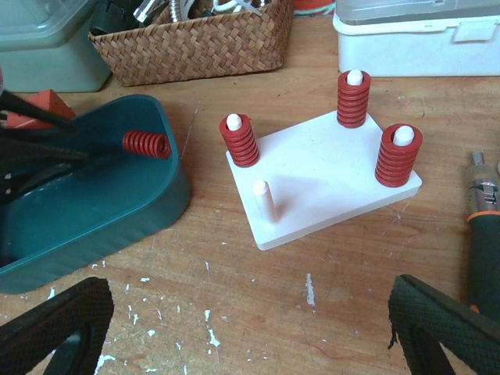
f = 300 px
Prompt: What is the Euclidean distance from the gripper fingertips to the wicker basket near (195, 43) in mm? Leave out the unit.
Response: 367

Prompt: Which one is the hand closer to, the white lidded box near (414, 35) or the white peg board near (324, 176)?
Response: white peg board

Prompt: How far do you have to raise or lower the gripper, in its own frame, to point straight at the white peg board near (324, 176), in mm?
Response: down: 52

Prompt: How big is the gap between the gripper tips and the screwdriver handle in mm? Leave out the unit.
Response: 228

